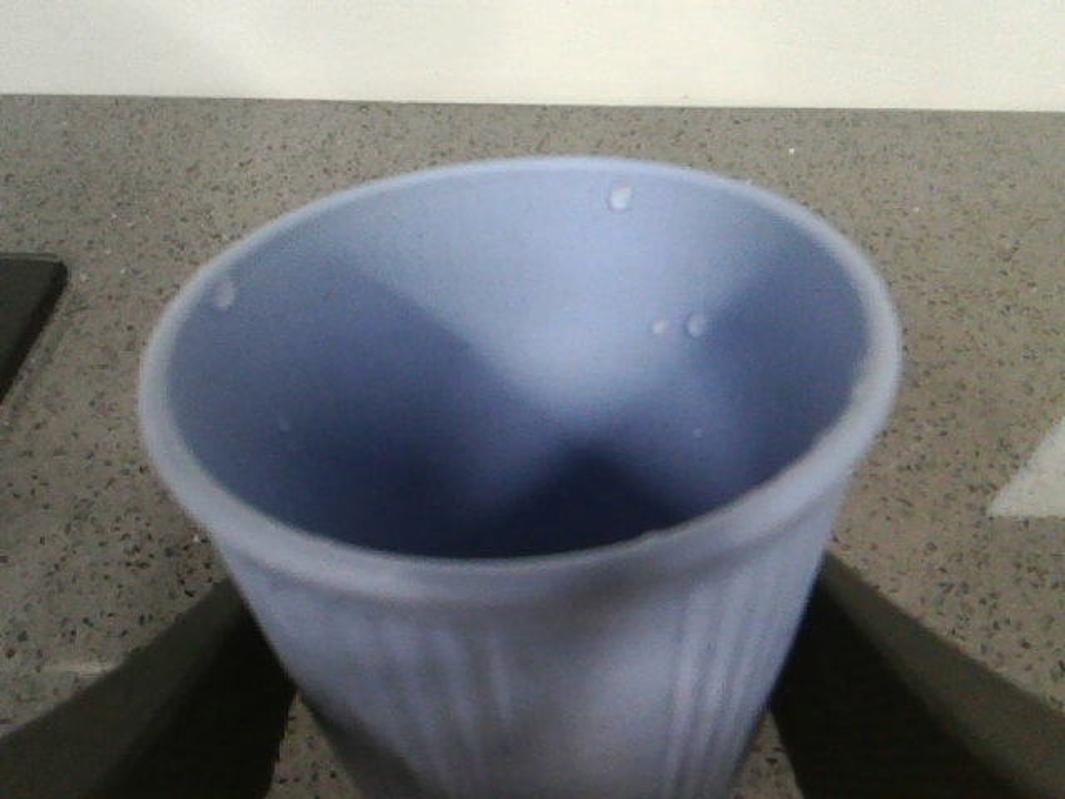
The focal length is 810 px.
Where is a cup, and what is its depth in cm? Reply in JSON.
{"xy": [511, 431], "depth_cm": 14.9}
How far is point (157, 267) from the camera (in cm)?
29.5
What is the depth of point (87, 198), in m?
0.32
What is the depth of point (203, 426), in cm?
9.6
